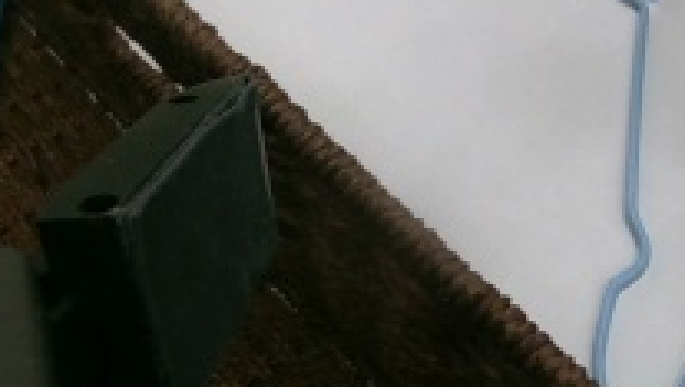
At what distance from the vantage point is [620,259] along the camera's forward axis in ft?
0.859

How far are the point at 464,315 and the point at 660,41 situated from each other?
0.253 m

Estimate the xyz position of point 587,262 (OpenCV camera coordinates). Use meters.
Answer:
(0.093, 0.027, 0.262)

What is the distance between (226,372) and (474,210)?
10.8 centimetres

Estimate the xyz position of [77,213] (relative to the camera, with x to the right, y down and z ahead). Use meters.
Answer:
(-0.026, 0.002, 0.077)

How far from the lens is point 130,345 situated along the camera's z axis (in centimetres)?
8.2

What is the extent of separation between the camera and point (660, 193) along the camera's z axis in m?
0.278

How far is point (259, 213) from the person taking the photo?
0.112 m

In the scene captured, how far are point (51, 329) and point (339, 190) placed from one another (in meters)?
0.081

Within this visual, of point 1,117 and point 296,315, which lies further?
point 1,117

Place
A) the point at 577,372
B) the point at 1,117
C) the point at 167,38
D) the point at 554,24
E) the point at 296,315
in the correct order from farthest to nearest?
the point at 554,24
the point at 1,117
the point at 296,315
the point at 167,38
the point at 577,372

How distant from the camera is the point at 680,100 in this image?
0.305 meters

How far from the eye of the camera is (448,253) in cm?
13.6

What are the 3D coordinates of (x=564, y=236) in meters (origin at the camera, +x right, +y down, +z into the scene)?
(0.086, 0.017, 0.269)

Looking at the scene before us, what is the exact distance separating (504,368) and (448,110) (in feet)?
0.616

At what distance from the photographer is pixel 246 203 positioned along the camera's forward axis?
10.7cm

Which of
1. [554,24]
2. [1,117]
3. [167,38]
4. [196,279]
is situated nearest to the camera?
[196,279]

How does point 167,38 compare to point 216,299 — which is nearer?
point 216,299

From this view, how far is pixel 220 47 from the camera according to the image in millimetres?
171

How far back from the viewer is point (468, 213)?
27.7cm

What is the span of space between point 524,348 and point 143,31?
0.127m

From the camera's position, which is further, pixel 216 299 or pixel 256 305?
pixel 256 305

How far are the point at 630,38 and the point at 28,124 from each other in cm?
26.6
